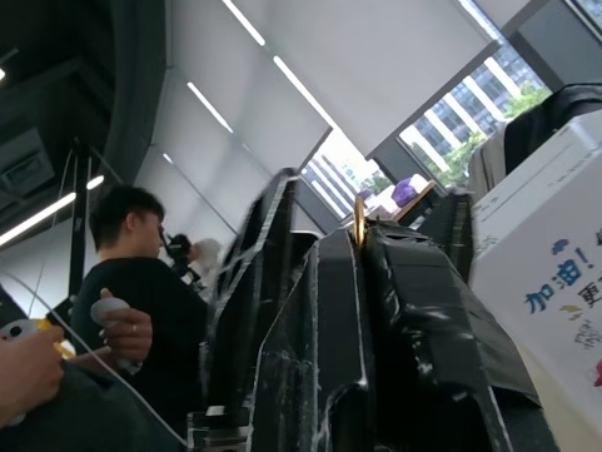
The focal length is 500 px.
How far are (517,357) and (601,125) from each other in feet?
0.929

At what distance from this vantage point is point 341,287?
6.9 cm

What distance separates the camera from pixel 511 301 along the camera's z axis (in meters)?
0.283

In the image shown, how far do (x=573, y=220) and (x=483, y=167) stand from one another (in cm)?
80.6

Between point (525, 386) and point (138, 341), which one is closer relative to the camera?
point (525, 386)

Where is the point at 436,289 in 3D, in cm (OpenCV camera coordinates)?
(1.8, 0.9, 6.7)

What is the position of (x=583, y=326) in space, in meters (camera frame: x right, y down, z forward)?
(0.157, 0.056, 0.275)

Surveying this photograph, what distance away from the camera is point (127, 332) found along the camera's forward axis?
34.15 inches

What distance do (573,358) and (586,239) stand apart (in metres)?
0.067

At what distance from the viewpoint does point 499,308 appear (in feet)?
0.935

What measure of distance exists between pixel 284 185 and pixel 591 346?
229 millimetres

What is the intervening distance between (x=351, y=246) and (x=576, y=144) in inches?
10.81

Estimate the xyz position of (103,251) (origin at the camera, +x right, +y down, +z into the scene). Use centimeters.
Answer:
(-48.6, 6.1, 123.5)

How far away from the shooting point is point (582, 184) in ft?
0.888

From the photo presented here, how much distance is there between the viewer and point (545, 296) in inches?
10.98

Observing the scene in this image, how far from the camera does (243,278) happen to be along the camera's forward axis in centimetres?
11.3

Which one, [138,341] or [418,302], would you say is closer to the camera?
[418,302]

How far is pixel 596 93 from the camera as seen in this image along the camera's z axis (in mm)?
843

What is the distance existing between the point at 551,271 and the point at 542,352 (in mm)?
47

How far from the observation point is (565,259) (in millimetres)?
275
